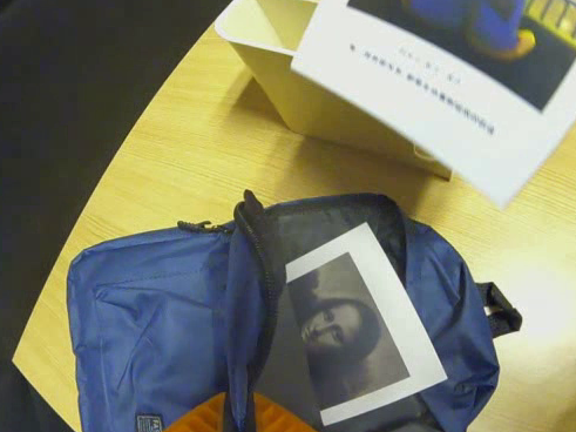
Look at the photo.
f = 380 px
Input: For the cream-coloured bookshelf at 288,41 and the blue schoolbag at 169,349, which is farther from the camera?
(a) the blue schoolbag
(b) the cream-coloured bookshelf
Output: b
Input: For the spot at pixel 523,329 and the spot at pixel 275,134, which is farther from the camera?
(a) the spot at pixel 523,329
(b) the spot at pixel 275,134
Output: b
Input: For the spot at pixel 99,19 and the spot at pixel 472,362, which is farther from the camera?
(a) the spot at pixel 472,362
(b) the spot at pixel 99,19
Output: b
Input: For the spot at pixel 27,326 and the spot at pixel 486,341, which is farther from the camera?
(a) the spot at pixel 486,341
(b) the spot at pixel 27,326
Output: b
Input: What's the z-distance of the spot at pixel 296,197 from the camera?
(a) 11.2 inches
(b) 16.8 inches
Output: b
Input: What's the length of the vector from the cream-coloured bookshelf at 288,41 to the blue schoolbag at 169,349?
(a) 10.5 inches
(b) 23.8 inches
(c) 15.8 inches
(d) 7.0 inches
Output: c
